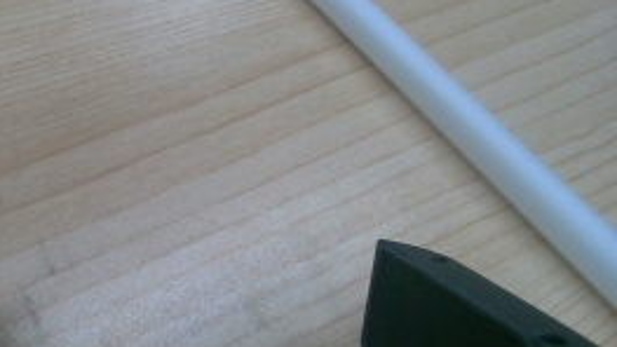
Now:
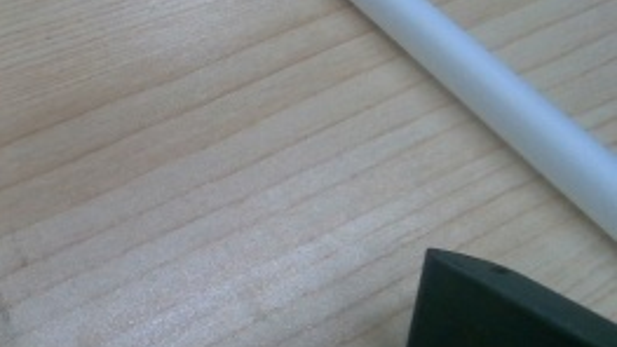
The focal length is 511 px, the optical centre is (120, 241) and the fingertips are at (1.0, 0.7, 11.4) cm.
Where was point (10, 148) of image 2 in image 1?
[38, 165]
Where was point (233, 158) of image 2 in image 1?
[240, 181]
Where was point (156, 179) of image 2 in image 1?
[170, 198]
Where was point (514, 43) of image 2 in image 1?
[490, 84]
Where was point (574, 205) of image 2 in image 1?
[537, 231]
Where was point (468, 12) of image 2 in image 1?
[450, 55]
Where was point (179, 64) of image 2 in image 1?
[192, 92]
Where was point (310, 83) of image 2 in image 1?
[310, 114]
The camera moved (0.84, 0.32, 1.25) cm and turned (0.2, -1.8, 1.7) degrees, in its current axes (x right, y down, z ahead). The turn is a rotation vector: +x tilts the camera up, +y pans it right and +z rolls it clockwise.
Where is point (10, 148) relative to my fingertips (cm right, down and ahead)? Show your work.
Match in image 1: (38, 165)
Lens distortion: small
Without the rotation = (38, 165) rotated by (-0.2, 1.8, -1.7) degrees = (52, 169)
Parallax in x = 52 - 10 = 42 px
Pixels from centre = 52 - 120 = -68 px
Depth = (focal length × move right - pixels from centre × move ahead) / parallax = (511 × 0.84 - (-68) × 1.25) / 42 = (429.24 - (-85)) / 42 = 514.24 / 42 = 12.2 cm
Right of the camera = (x - centre x) × depth / focal length = (10 - 120) × 12.2 / 511 = -2.6 cm
Down from the camera = (y - centre y) × depth / focal length = (148 - 241) × 12.2 / 511 = -2.2 cm
From the fingertips = (right, down, depth) - fingertips = (-2.6, -2.2, 12.2) - (1.0, 0.7, 11.4) = (-3.6, -2.9, 0.8) cm
If I closed now, would that point be between the fingertips? no
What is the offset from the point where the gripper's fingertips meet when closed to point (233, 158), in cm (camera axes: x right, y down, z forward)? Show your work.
Match in image 1: (240, 181)
Lens distortion: small
Without the rotation = (240, 181) rotated by (-0.2, 1.8, -1.7) degrees = (255, 179)
Parallax in x = 255 - 233 = 22 px
Pixels from centre = 255 - 120 = 135 px
Depth = (focal length × move right - pixels from centre × move ahead) / parallax = (511 × 0.84 - 135 × 1.25) / 22 = (429.24 - 168.75) / 22 = 260.49 / 22 = 11.8 cm
Right of the camera = (x - centre x) × depth / focal length = (233 - 120) × 11.8 / 511 = 2.6 cm
Down from the camera = (y - centre y) × depth / focal length = (158 - 241) × 11.8 / 511 = -1.9 cm
From the fingertips = (right, down, depth) - fingertips = (2.6, -1.9, 11.8) - (1.0, 0.7, 11.4) = (1.6, -2.6, 0.4) cm
If I closed now, would that point be between the fingertips? no
